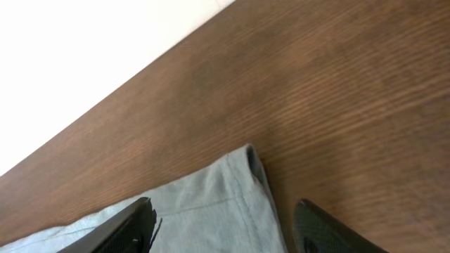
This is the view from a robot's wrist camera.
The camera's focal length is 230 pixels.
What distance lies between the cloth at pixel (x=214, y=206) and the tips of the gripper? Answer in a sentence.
The separation between the fingertips and the cloth at pixel (x=214, y=206) measures 6 centimeters.
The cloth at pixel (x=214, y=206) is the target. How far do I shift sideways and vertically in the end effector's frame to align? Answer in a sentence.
In the gripper's own frame, pointing the fingers straight at the cloth at pixel (x=214, y=206) calls for a shift of 1 centimeter left and 4 centimeters down.
